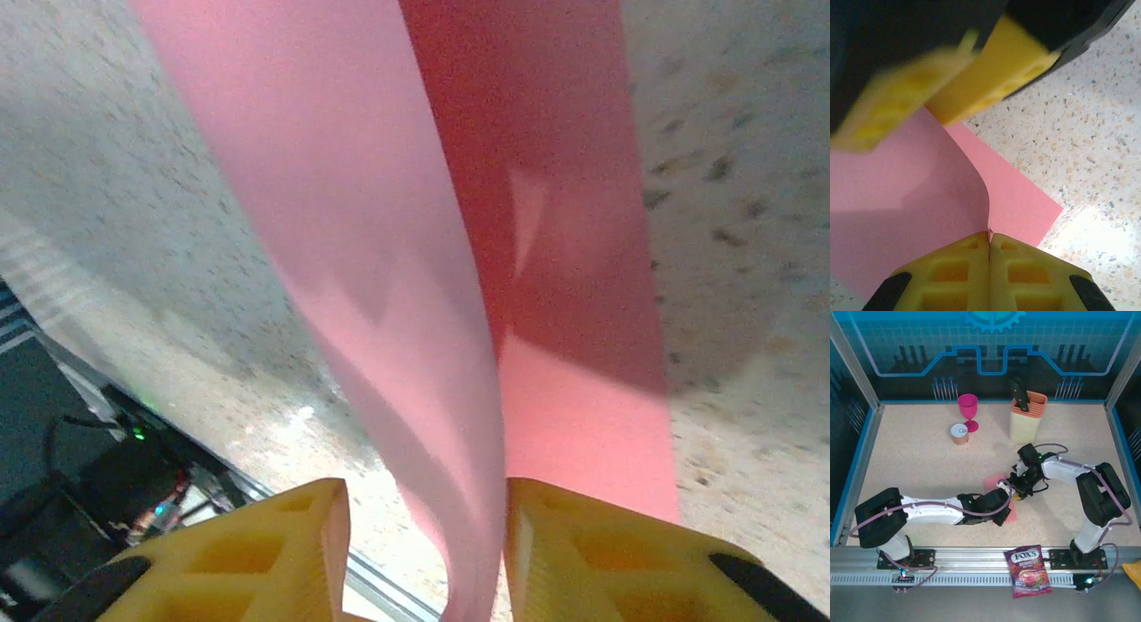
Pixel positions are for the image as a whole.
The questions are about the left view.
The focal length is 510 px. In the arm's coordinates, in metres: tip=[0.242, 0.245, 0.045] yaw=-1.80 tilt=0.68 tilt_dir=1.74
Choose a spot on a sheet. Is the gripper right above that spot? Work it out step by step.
Sheet: at (390, 259)
Where the gripper would land: (518, 385)
Offset right in the image ~ -0.036 m
Offset up in the image ~ 0.020 m
Image right, in the arm's axes = (cos(yaw), sin(yaw)) = (cos(-1.80), sin(-1.80)) = (-0.227, -0.974)
Image up, in the arm's axes = (-sin(yaw), cos(yaw)) = (0.974, -0.227)
Move = offset right * image right + offset up * image up = -0.036 * (-0.227, -0.974) + 0.020 * (0.974, -0.227) = (0.028, 0.031) m
New position = tip + move = (0.242, 0.245) + (0.028, 0.031) = (0.270, 0.276) m
Length of the move = sqrt(0.028**2 + 0.031**2) = 0.042 m
Lined up (within 0.02 m)? 0.042 >= 0.02, so no
